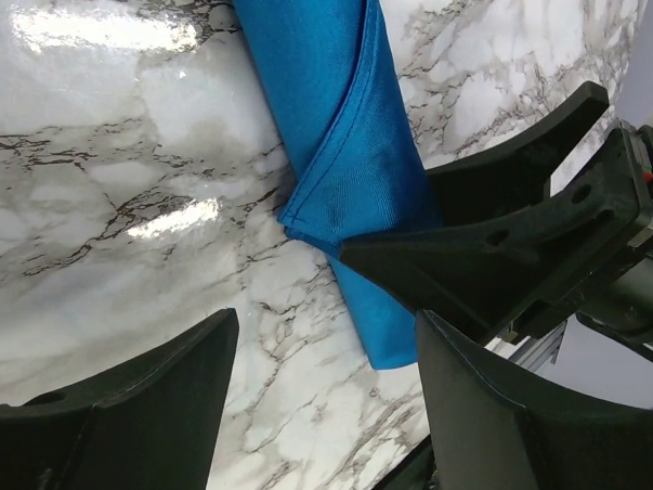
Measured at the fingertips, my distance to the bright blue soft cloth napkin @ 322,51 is 3.8 inches.
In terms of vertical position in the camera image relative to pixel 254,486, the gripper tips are further up.
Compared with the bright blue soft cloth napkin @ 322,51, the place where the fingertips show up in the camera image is lower.
